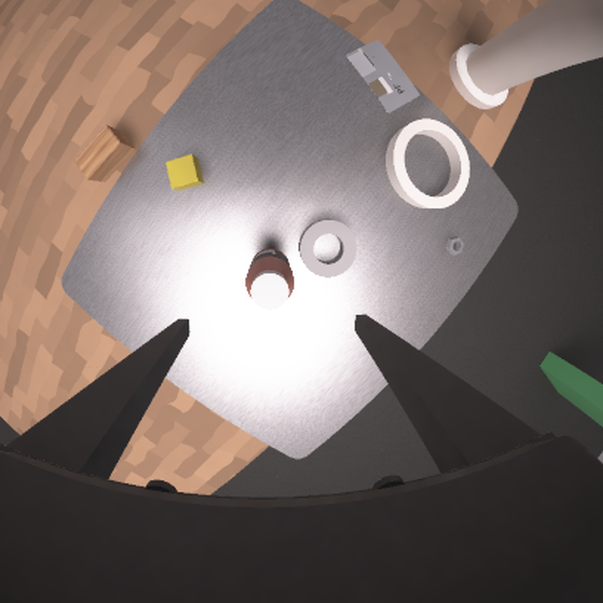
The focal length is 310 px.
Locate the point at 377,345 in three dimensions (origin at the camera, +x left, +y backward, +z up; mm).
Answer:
(-31, -122, -18)

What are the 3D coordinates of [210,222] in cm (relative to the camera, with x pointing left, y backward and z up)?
(9.8, -31.5, 8.5)

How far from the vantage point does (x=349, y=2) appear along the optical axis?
24.9 cm

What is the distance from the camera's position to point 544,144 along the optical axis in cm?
110.8

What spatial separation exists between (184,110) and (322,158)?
0.542 feet

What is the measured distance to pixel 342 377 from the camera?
0.386 metres

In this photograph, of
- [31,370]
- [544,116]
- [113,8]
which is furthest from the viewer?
[544,116]

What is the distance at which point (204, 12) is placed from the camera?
0.237m

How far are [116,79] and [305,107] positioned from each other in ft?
0.775

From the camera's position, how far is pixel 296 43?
262mm

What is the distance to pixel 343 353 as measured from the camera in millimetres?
376

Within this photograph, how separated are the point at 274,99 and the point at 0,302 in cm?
49.6

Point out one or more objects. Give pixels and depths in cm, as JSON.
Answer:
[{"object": "block", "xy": [184, 172], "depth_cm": 26.9}, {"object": "card", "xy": [383, 76], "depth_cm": 28.2}, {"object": "bottle", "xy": [269, 281], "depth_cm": 23.8}, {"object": "nut", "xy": [451, 246], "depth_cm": 33.9}]

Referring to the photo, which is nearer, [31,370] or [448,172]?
[448,172]

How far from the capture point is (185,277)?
0.330m

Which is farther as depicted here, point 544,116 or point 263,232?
point 544,116

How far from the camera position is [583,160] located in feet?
3.782

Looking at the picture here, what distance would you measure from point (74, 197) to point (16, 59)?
279 mm
